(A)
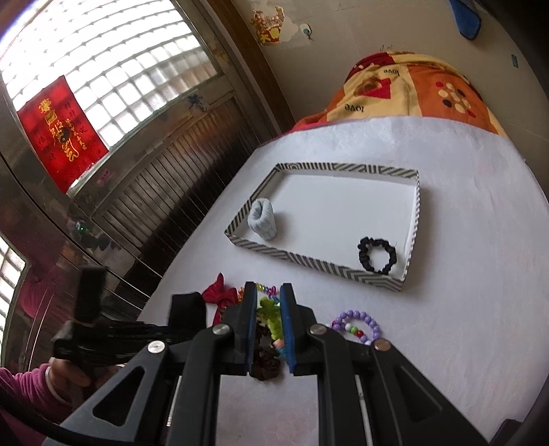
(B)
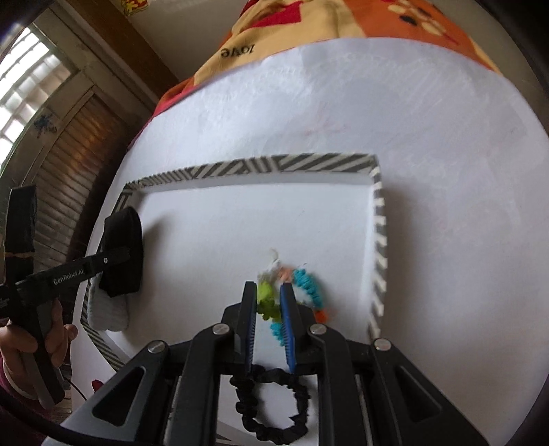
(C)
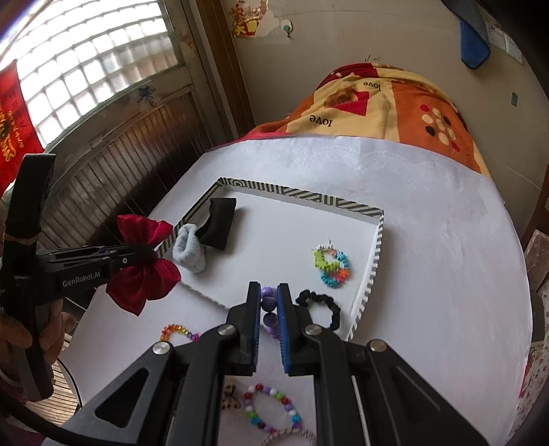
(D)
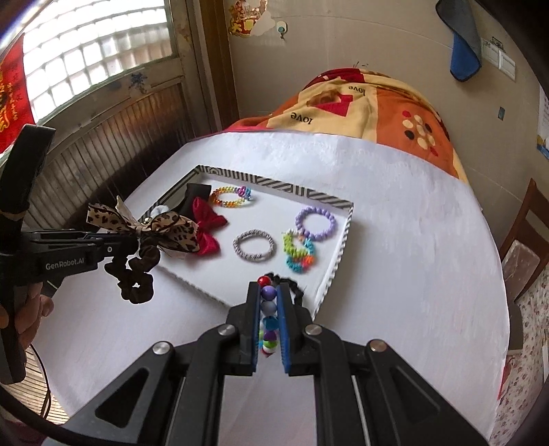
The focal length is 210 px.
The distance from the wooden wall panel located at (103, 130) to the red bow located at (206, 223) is 41.5 cm.
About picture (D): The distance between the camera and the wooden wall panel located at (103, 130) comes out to 37.7 cm.
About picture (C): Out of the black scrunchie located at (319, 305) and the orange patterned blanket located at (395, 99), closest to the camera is the black scrunchie.
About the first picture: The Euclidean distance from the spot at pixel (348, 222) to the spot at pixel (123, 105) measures 61.3 cm.
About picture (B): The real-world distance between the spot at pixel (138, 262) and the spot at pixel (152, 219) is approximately 6.4 cm.
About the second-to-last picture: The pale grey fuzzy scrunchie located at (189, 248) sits 30.2 cm from the camera.
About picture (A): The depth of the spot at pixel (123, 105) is 38.6 cm.
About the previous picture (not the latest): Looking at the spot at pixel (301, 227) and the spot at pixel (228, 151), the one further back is the spot at pixel (228, 151).
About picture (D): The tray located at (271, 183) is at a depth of 37.4 cm.
